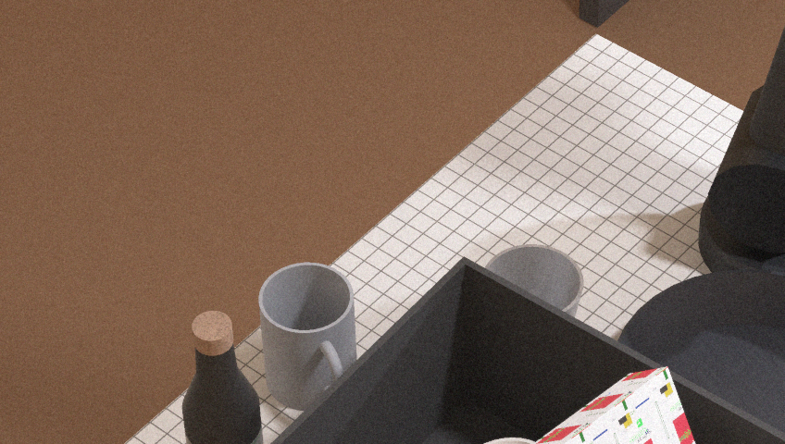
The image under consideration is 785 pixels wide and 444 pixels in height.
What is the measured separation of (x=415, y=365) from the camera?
202.7 cm

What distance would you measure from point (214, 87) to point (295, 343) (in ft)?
5.261

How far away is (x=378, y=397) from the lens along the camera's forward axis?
1.997 meters

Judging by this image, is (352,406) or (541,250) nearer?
(352,406)

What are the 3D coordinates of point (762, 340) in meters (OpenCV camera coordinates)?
(0.316, 0.102, 2.174)

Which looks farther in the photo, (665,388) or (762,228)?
(762,228)

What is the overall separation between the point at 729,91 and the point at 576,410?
1642mm

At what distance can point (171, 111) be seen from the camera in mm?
3610

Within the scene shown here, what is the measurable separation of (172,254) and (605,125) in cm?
116.9

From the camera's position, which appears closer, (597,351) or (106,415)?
(597,351)

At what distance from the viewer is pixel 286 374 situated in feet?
6.918

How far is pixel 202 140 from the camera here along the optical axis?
3568 millimetres

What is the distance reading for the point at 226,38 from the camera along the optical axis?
12.184 feet

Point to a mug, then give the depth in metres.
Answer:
(305, 351), 2.082 metres

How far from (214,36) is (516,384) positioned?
68.08 inches

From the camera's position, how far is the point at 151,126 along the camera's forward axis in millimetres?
3590

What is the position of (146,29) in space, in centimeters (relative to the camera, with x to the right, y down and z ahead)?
(-36.0, -28.3, 373.2)

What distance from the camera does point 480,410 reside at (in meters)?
2.130
